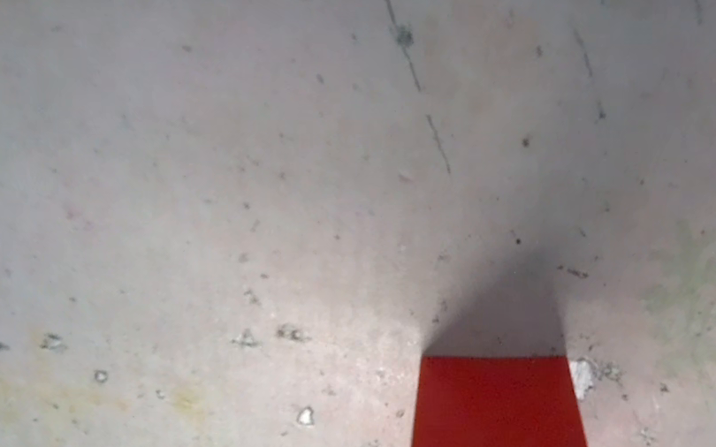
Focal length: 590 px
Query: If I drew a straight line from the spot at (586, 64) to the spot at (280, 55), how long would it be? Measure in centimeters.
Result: ~5.2 centimetres
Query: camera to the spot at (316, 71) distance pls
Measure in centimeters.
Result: 11.0 centimetres, roughly.
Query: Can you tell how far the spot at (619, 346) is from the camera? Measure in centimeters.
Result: 11.9 centimetres, roughly.
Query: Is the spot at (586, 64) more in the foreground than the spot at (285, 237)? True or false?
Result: true
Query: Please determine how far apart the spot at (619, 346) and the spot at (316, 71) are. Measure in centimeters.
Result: About 7.9 centimetres apart.
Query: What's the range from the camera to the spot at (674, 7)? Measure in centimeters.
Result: I'd say 9.6 centimetres.
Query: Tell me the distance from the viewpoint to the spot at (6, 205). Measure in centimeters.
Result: Close to 13.0 centimetres.
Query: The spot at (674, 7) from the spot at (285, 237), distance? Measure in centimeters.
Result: About 8.0 centimetres.
